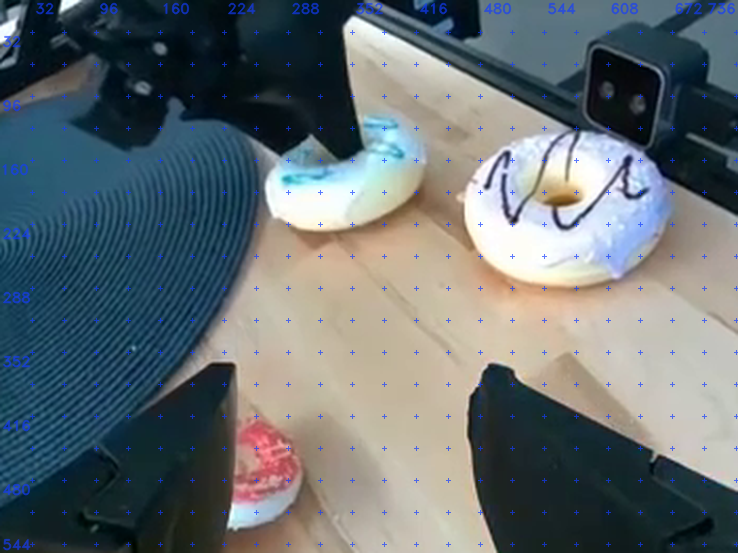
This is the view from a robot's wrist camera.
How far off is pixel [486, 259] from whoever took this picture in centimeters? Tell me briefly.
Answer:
Estimated at 32.4 cm.
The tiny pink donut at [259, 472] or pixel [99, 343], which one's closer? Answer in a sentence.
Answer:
The closer one is the tiny pink donut at [259, 472].
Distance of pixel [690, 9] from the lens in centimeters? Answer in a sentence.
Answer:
That's 183.2 cm.
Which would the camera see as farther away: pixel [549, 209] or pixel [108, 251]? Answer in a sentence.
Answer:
Pixel [108, 251], it's more distant.
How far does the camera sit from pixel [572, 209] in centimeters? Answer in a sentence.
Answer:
Pixel [572, 209] sits about 29.3 cm away.
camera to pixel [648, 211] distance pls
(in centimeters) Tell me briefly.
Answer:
Roughly 29.2 cm from the viewpoint.
